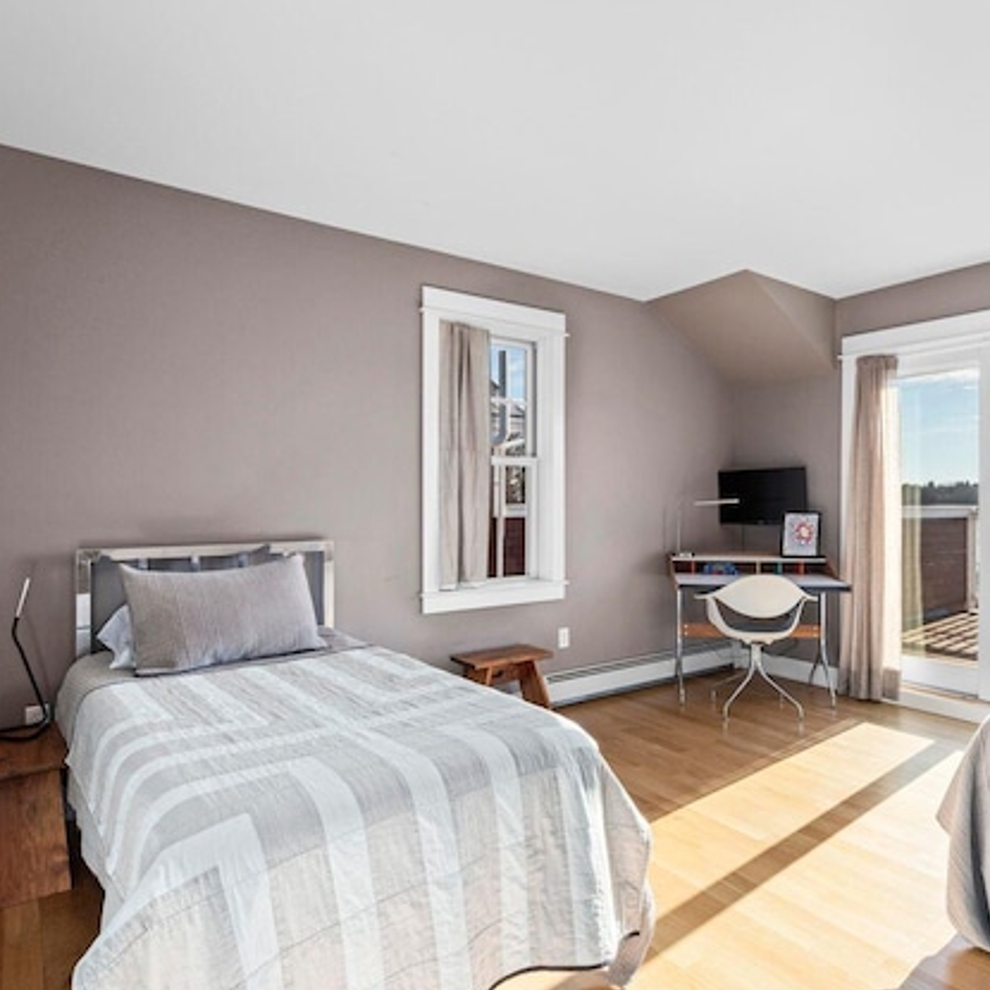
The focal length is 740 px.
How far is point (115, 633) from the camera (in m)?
2.81
